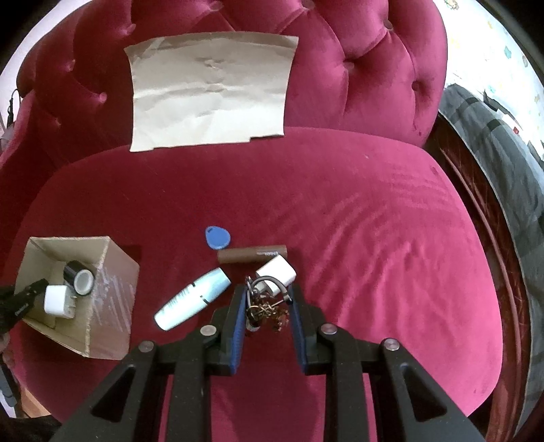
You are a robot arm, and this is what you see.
The depth of pixel (157, 163) exceeds that of pixel (164, 224) by 0.06 m.
distance from pixel (103, 150) to pixel (157, 163) is roughly 0.25 m
For pixel (103, 150) versus pixel (354, 183), closer to the camera is pixel (354, 183).
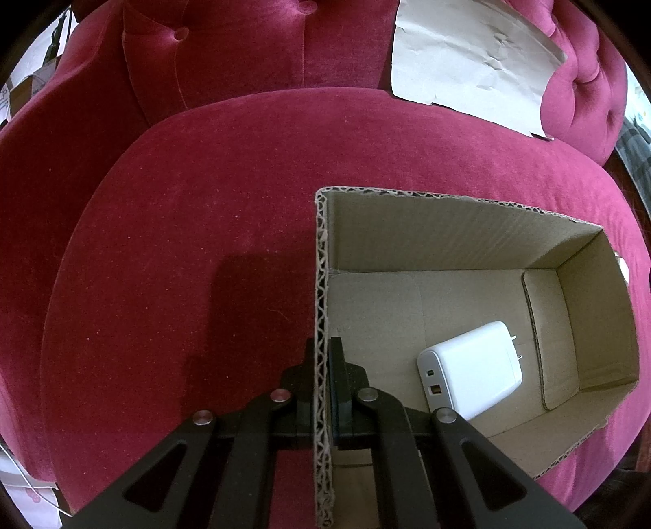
The depth of pixel (324, 83) exceeds that of pixel (145, 366) by 0.15 m.
distance from pixel (320, 318) to pixel (317, 140) is roughly 0.19 m
For pixel (317, 140) versus pixel (320, 318), closer to the camera is pixel (320, 318).
